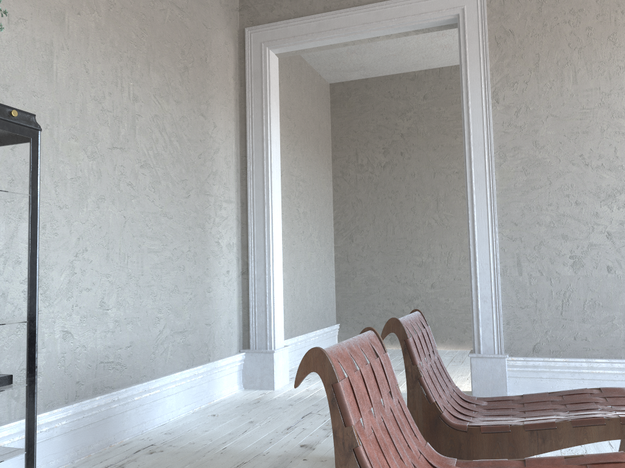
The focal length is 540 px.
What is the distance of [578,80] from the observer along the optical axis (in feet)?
12.1

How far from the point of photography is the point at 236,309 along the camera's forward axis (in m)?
4.31

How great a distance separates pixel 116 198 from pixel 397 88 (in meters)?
4.29

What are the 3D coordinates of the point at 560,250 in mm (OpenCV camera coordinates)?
(1525, 110, 3669)

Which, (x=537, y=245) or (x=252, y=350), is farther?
(x=252, y=350)

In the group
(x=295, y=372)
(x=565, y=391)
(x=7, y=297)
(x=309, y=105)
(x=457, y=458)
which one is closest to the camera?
(x=7, y=297)

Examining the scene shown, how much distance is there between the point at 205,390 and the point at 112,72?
7.15 ft

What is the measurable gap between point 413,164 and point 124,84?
3.89 m

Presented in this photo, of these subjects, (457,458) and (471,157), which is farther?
(471,157)

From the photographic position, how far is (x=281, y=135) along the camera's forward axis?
5.32 meters

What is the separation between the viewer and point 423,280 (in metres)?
6.29

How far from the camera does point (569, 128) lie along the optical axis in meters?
3.70

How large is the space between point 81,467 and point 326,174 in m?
4.51

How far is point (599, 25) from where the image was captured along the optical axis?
3.68m

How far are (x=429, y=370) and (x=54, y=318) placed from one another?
5.92 feet

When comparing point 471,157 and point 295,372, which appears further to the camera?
point 295,372

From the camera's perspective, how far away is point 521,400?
2.33 meters

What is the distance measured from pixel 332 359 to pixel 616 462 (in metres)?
0.84

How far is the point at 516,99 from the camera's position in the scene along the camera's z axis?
3822mm

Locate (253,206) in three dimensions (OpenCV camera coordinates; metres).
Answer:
(-0.67, -0.23, 4.40)

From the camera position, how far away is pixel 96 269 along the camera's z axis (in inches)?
114

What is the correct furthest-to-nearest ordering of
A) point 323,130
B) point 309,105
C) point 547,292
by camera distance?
point 323,130 > point 309,105 > point 547,292

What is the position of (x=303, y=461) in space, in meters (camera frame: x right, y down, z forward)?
(-0.16, 1.09, 2.58)
